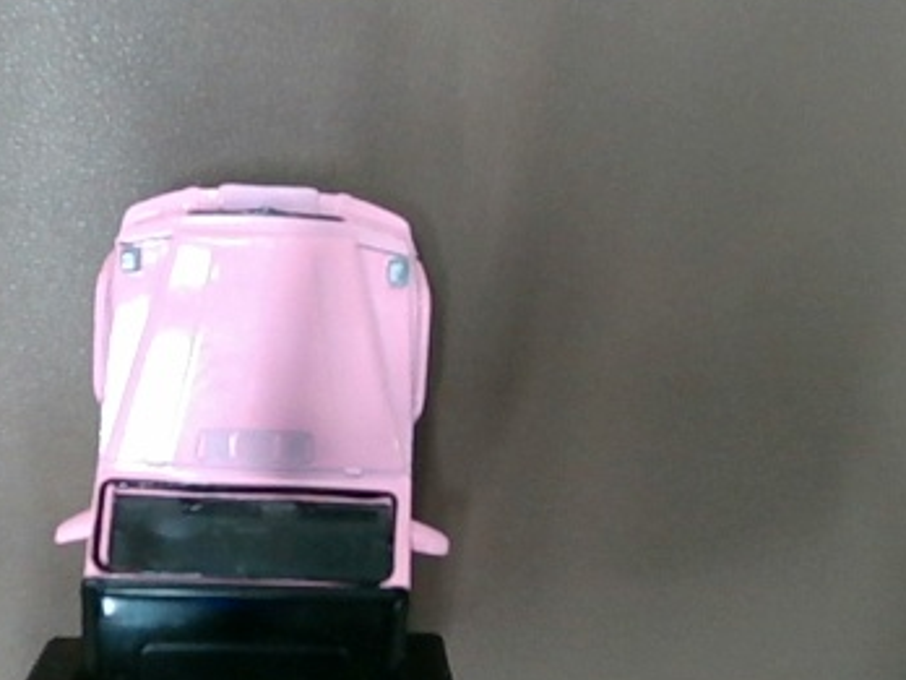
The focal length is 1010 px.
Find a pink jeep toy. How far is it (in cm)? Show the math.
Pixel: (259, 308)
Endpoints: (249, 583), (262, 187)
Span in pixels = √((262 - 249)² + (583 - 187)²) = 396 px
True span ≈ 5.7 cm
Depth = focal length · true span / span in pixels = 1010 · 5.7 / 396 = 14.5 cm
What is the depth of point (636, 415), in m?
0.18
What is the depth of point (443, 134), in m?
0.17
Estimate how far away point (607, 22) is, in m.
0.17
